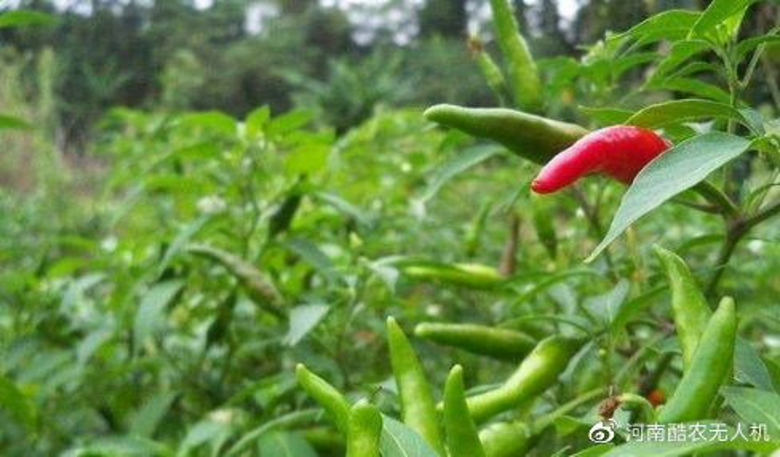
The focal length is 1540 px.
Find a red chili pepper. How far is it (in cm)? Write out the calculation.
Pixel: (601, 157)
Edges: (531, 184), (665, 139)
Apparent span = sqrt((665 - 531)^2 + (184 - 139)^2) = 141 px
Real span ≈ 4.0 cm
Depth = focal length * real span / apparent span = 1540 * 4.0 / 141 = 43.7 cm
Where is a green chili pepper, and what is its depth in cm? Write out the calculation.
Pixel: (510, 130)
Edges: (425, 111), (582, 136)
Apparent span = sqrt((582 - 425)^2 + (136 - 111)^2) = 159 px
Real span ≈ 4.7 cm
Depth = focal length * real span / apparent span = 1540 * 4.7 / 159 = 45.5 cm
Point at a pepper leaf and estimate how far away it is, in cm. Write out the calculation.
Pixel: (672, 178)
Edges: (585, 259), (732, 135)
Apparent span = sqrt((732 - 585)^2 + (259 - 135)^2) = 192 px
Real span ≈ 4.9 cm
Depth = focal length * real span / apparent span = 1540 * 4.9 / 192 = 39.3 cm
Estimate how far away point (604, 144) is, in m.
0.43
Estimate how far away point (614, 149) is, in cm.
43.4
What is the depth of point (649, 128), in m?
0.45
